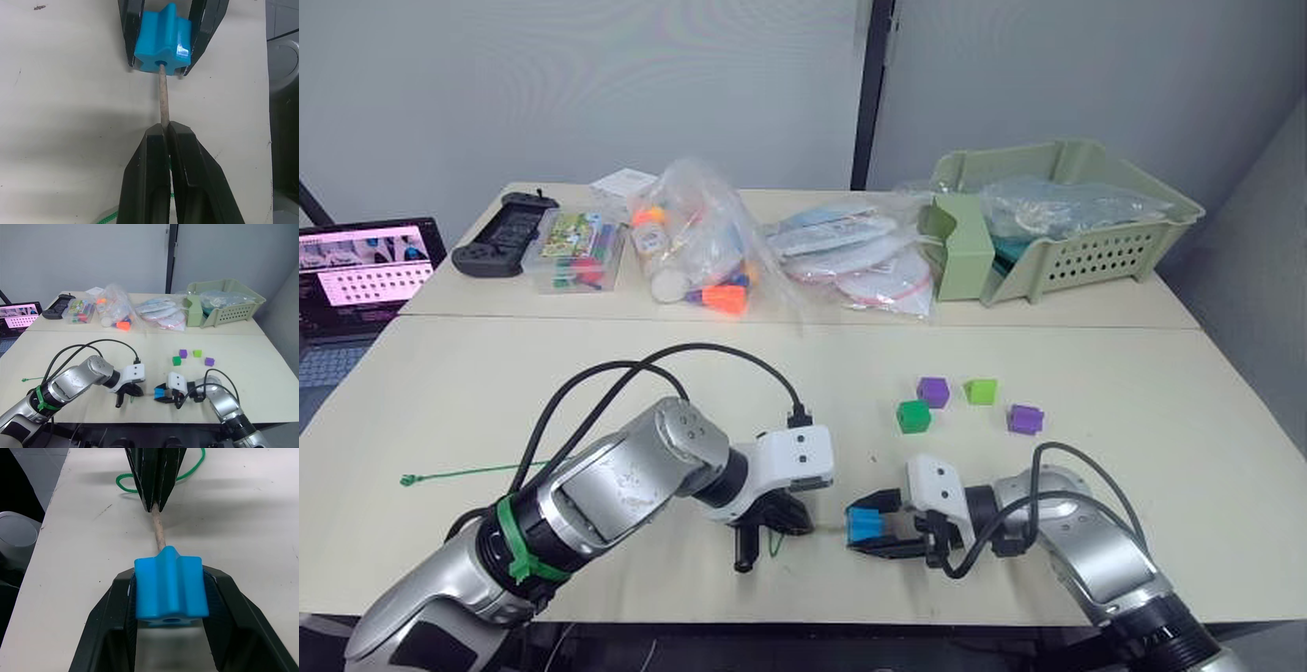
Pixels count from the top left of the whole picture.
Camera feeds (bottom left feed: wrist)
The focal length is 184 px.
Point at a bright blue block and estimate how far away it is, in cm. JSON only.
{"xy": [171, 587], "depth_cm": 7.3}
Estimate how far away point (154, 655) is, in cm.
8.5
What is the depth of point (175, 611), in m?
0.069
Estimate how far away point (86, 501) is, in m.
0.141
